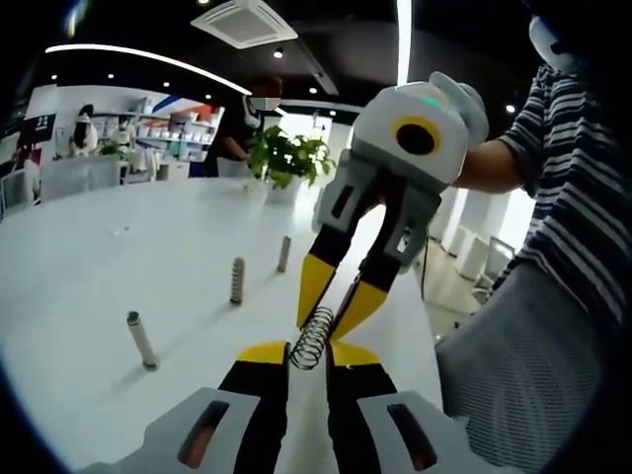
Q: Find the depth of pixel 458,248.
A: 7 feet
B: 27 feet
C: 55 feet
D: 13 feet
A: D: 13 feet
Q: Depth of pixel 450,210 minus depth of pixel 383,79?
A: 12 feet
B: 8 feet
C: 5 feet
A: C: 5 feet
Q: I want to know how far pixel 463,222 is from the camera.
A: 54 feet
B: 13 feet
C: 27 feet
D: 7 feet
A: B: 13 feet
